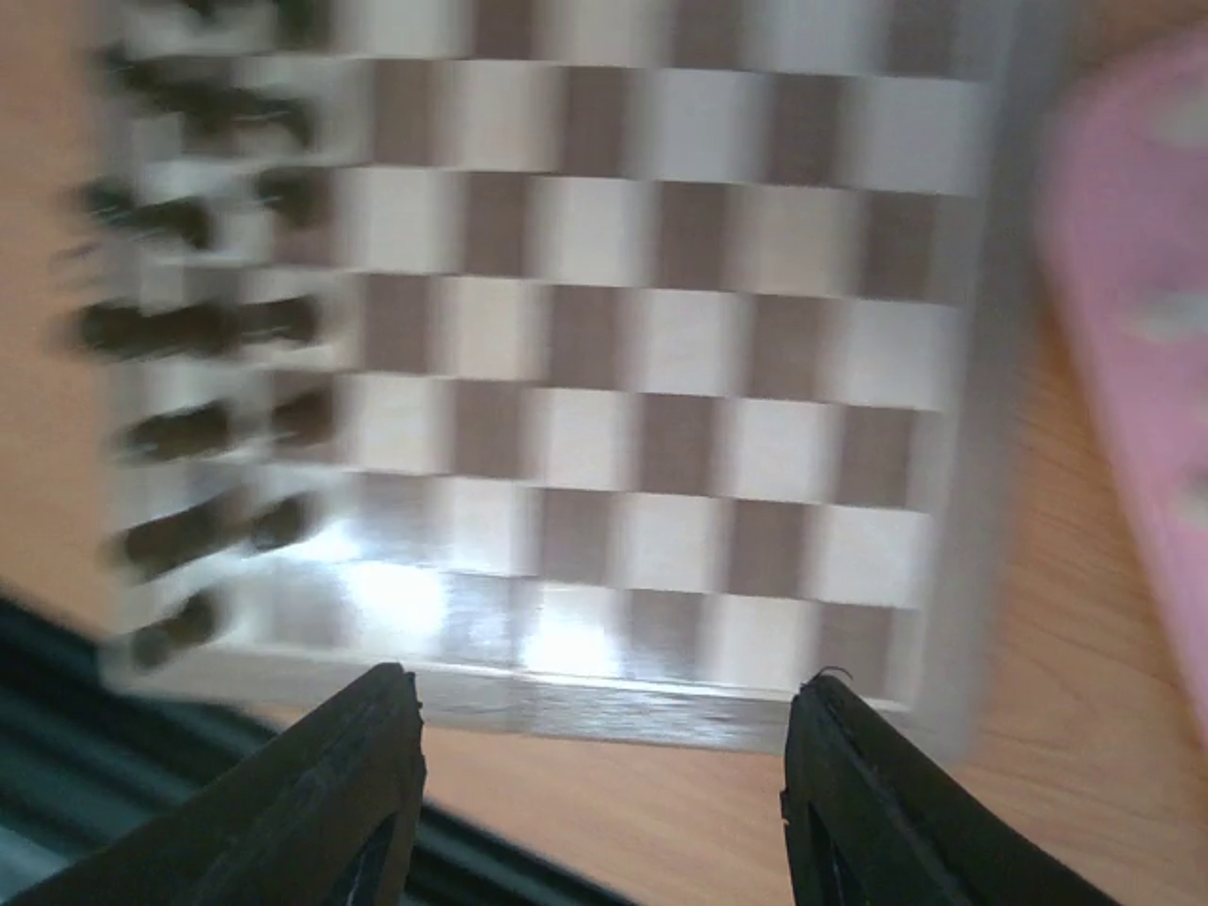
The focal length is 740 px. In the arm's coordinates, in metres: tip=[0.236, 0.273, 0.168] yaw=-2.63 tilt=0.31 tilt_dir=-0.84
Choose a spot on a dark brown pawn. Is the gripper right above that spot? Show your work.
Dark brown pawn: pixel (195, 623)
Going straight down, the gripper lands at: (646, 500)
Offset right in the image ≈ -0.141 m
Offset up in the image ≈ -0.040 m
Image right, in the arm's axes = (cos(yaw), sin(yaw)) = (cos(-2.63), sin(-2.63)) = (-0.872, -0.490)
Image up, in the arm's axes = (-sin(yaw), cos(yaw)) = (0.490, -0.872)
Move = offset right * image right + offset up * image up = -0.141 * (-0.872, -0.490) + (-0.040) * (0.490, -0.872) = (0.103, 0.104) m
Target = tip + move = (0.236, 0.273) + (0.103, 0.104) = (0.339, 0.377) m
Length of the move = sqrt(0.103^2 + 0.104^2) = 0.146 m
Lined up (within 0.02 m)? 0.146 >= 0.02, so no
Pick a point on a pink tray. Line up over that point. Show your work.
Pink tray: pixel (1125, 206)
Going straight down, the gripper lands at: (646, 500)
Offset right in the image ≈ 0.144 m
Offset up in the image ≈ 0.090 m
Image right, in the arm's axes = (cos(yaw), sin(yaw)) = (cos(-2.63), sin(-2.63)) = (-0.872, -0.490)
Image up, in the arm's axes = (-sin(yaw), cos(yaw)) = (0.490, -0.872)
Move = offset right * image right + offset up * image up = 0.144 * (-0.872, -0.490) + 0.090 * (0.490, -0.872) = (-0.081, -0.149) m
Target = tip + move = (0.236, 0.273) + (-0.081, -0.149) = (0.155, 0.124) m
Length of the move = sqrt((-0.081)^2 + (-0.149)^2) = 0.170 m
Lined up before moving (within 0.02 m)? 0.170 >= 0.02, so no
